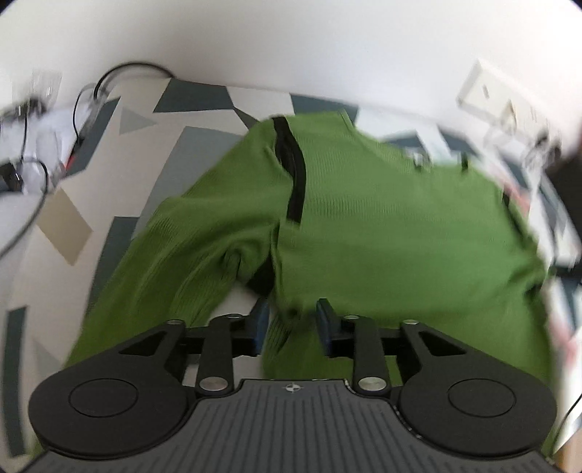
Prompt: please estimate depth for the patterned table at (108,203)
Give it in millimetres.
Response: roughly 221 mm

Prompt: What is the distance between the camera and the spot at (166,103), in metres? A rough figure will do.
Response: roughly 0.30 m

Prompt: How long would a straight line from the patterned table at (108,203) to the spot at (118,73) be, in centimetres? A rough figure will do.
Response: roughly 24 cm

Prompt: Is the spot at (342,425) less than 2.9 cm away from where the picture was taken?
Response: no

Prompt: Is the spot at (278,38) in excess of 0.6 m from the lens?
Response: no

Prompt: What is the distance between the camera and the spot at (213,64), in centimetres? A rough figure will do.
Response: roughly 31 cm

